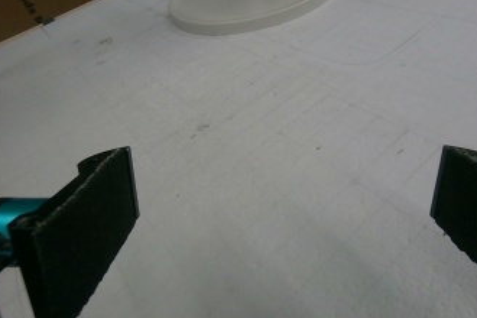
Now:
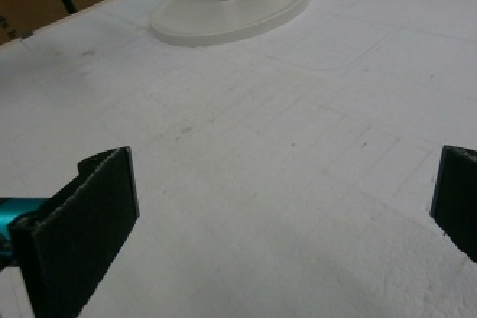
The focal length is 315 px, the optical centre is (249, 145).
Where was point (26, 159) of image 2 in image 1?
[39, 152]
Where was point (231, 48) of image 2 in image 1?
[254, 37]
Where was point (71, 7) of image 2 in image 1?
out of view
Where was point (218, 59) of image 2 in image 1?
[239, 50]
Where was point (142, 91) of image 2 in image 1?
[158, 83]
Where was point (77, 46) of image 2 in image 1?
[95, 34]
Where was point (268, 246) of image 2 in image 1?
[288, 265]
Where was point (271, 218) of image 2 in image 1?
[292, 233]
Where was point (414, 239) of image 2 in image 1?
[459, 269]
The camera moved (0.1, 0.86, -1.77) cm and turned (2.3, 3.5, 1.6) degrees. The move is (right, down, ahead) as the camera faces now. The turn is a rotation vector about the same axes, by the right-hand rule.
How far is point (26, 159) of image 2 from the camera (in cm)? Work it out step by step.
Same point in image 1: (39, 152)
Lens distortion: small
Corrected for the turn = (39, 152) rotated by (-2.3, -3.5, -1.6) degrees = (10, 172)
Parallax in x = 10 - 26 = -16 px
Pixels from centre = 10 - 249 = -239 px
Depth = (focal length * move right - pixels from centre * move ahead) / parallax = (315 * 0.1 - (-239) * (-1.77)) / (-16) = (31.5 - 423.03) / (-16) = -391.53 / (-16) = 24.5 cm
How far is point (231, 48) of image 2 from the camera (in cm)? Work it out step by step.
Same point in image 1: (254, 37)
Lens distortion: small
Corrected for the turn = (254, 37) rotated by (-2.3, -3.5, -1.6) degrees = (232, 51)
Parallax in y = 51 - 48 = 3 px, too small to triangulate
Depth by eye: about 32.0 cm
